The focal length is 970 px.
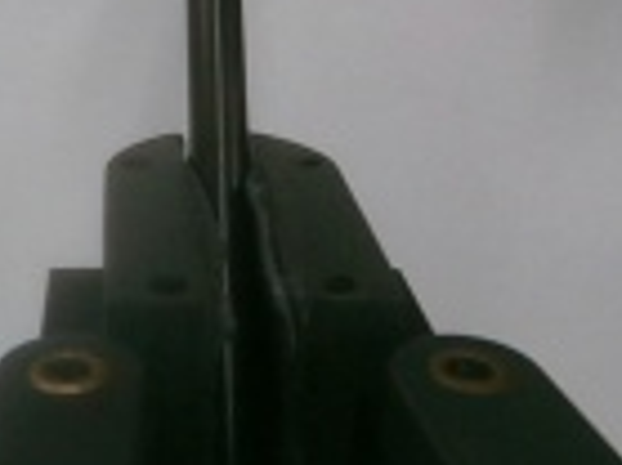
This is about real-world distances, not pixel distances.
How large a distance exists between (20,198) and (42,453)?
11.8 centimetres

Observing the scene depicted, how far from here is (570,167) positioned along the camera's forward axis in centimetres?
22.7

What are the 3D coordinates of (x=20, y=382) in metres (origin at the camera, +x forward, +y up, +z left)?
(0.065, -0.010, 0.020)

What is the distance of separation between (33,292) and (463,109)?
10.7 centimetres

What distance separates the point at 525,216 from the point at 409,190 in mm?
26

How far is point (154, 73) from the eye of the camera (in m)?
0.195

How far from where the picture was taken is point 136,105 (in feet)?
0.623

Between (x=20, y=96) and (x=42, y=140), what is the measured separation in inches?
0.43

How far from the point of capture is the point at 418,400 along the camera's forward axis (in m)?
0.068

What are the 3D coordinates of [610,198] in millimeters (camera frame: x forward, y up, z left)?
(227, 8, -63)

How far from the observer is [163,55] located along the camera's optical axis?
0.650 ft

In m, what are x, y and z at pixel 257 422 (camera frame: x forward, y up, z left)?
(0.085, -0.016, 0.005)

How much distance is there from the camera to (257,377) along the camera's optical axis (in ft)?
0.281

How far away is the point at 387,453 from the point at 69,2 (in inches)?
5.89

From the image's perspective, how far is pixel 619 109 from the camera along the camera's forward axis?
0.242 meters

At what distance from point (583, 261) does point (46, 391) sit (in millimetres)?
167

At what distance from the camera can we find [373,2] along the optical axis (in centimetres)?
22.9

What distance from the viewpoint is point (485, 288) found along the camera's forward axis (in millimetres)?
202
